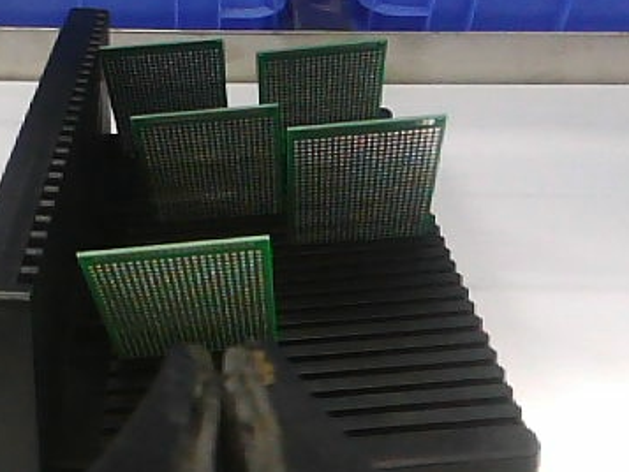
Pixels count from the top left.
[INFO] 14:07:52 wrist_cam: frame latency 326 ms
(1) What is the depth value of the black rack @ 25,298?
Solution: 0.238 m.
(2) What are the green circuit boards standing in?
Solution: A black slotted rack.
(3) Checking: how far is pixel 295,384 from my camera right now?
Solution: 0.100 m.
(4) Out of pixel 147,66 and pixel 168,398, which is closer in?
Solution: Pixel 168,398.
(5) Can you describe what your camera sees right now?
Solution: Five green circuit boards stand in a black, ridged rack on a white surface, with a tall slotted side on the left. Dark gripper jaws reach in from the bottom, near the closest board. Blue plastic containers are visible along the top, behind a greyish strip.
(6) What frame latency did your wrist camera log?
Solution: The logged frame latency was 326 ms.
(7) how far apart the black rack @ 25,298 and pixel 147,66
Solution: 0.193 m.
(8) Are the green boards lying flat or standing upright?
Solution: They are standing upright.
